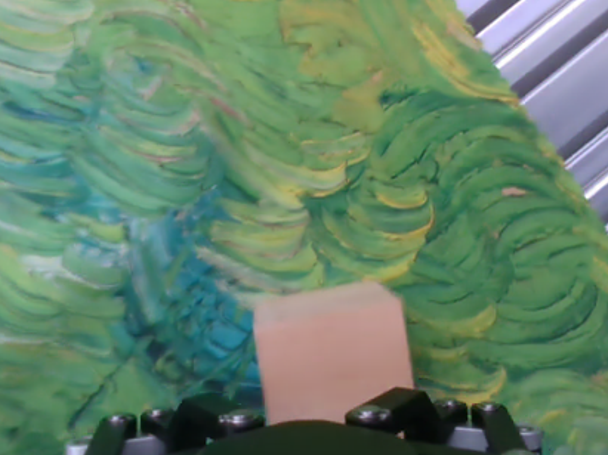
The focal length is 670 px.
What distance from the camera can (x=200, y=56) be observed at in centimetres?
31.5

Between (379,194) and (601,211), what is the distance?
0.379 feet

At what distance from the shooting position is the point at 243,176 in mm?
320

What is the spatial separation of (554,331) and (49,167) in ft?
0.85

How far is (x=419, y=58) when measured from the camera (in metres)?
0.33

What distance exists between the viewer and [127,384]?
0.32m

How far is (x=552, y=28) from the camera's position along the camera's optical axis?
33.2cm

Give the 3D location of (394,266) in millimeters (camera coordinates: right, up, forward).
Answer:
(45, -19, 329)

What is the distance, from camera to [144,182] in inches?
12.41

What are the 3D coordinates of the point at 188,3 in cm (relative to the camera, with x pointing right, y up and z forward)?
(-5.4, 10.5, 31.4)

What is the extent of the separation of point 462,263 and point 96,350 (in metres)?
0.18

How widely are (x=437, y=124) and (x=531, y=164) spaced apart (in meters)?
0.05

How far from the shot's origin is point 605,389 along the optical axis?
0.34 metres

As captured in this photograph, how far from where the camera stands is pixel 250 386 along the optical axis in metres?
0.33

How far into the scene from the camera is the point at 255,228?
1.056 feet

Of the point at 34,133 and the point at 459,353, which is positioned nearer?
the point at 34,133

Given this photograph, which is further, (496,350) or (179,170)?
(496,350)

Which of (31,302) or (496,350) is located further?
(496,350)

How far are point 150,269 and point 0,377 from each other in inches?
3.29

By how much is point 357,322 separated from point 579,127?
162mm

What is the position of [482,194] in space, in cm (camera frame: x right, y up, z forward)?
(8.9, 1.7, 33.1)
